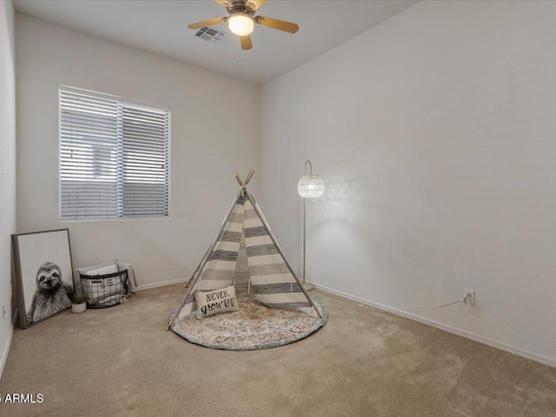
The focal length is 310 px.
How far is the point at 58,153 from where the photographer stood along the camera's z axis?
3.22 m

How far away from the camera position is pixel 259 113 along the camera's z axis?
4802 mm

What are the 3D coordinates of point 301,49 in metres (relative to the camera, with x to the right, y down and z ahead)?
(0.28, -1.87, 3.61)

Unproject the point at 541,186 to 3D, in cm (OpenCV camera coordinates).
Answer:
(181, -15, 206)

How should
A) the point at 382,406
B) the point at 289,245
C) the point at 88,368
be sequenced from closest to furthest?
the point at 382,406 < the point at 88,368 < the point at 289,245

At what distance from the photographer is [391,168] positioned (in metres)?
2.98

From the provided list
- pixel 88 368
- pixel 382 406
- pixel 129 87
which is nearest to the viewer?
pixel 382 406

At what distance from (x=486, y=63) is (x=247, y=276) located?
2.82 metres

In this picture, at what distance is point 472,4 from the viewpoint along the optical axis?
2.40 m

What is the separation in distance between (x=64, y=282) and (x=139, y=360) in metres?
1.52

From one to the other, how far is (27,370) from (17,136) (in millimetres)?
2179

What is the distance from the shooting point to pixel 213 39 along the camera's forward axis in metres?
3.41

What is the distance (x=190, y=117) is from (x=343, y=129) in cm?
203

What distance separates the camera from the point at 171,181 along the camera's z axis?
3.97 m

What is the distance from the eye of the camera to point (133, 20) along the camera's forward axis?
3.07 meters

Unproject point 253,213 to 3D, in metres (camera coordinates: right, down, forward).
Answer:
(-0.24, 0.05, 3.03)

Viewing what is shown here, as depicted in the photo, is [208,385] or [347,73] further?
[347,73]

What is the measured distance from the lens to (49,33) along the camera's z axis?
3.13m

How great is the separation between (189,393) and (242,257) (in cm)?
152

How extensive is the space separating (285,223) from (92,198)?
7.75ft

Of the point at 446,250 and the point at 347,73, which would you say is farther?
the point at 347,73

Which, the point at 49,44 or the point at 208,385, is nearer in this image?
the point at 208,385

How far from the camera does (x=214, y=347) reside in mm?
2274
